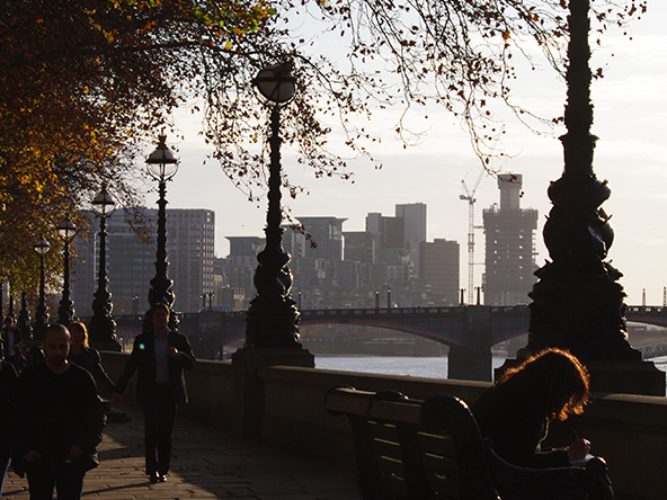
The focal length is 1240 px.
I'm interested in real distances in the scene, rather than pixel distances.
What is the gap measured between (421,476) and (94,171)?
23.5 m

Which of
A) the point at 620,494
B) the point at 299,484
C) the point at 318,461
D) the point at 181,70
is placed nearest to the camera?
the point at 620,494

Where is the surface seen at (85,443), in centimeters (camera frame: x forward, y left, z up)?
(764, 154, -120)

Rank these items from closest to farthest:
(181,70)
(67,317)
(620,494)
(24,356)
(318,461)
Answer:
(620,494) → (318,461) → (181,70) → (24,356) → (67,317)

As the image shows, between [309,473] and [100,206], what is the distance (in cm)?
1844

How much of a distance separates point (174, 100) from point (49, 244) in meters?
23.8

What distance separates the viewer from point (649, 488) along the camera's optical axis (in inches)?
305

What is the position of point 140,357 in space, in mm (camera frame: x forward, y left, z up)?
(12466, 1950, -1086)

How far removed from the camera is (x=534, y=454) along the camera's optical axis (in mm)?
4809

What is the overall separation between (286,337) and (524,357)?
7630 mm

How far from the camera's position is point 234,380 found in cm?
1733

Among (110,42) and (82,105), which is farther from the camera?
(82,105)

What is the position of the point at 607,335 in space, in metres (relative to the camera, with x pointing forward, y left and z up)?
(9.29, -2.04, -0.63)

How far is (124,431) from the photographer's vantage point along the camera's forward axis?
19.5m

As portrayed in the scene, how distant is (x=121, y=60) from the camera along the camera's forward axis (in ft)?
55.6

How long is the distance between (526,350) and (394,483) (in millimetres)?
4452

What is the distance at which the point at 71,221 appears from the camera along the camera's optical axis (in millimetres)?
36607

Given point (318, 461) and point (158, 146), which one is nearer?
point (318, 461)

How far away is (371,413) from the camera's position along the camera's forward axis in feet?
16.7

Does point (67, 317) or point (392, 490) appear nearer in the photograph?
point (392, 490)

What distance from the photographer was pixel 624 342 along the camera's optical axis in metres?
9.23

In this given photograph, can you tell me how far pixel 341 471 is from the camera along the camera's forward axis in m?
13.0

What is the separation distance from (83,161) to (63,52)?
13378mm
